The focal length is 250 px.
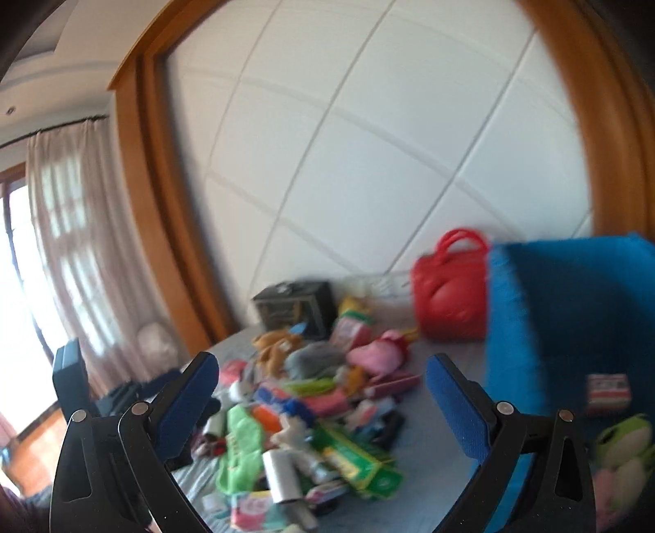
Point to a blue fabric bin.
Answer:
(565, 328)

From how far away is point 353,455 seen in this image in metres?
0.324

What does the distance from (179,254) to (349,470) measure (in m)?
1.090

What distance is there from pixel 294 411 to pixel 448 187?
0.666 metres

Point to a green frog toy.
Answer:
(622, 443)

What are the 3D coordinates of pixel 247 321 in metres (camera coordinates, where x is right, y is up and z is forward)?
(-0.371, -0.204, 1.183)

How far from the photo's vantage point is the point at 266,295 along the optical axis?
0.909m

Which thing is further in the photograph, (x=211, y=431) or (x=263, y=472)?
(x=211, y=431)

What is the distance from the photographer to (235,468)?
0.365 metres

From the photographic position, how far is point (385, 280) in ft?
2.612

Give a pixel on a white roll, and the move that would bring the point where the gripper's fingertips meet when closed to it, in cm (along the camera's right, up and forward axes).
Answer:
[283, 476], offset (-6.7, -28.6, 18.8)

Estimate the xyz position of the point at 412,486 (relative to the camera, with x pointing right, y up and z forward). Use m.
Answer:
(0.152, -0.350, 0.300)

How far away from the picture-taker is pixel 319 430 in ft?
1.291

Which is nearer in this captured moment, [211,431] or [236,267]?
[211,431]

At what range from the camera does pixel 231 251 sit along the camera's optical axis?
1042 mm

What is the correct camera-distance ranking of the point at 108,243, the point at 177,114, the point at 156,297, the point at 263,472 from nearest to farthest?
1. the point at 263,472
2. the point at 177,114
3. the point at 108,243
4. the point at 156,297

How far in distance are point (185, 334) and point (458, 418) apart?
4.751 feet

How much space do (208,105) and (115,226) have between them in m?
1.176

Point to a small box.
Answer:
(608, 392)

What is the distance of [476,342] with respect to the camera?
0.582 m

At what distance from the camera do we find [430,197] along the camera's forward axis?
643 mm
